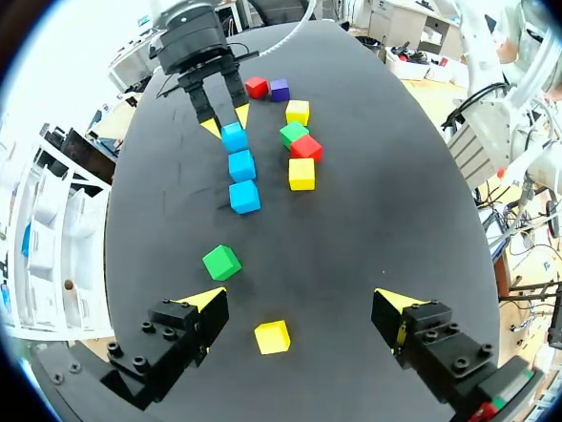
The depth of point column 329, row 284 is 22 centimetres.
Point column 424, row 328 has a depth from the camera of 5 centimetres.
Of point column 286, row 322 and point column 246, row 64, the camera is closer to point column 286, row 322.
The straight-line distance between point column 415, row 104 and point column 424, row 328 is 41 centimetres.
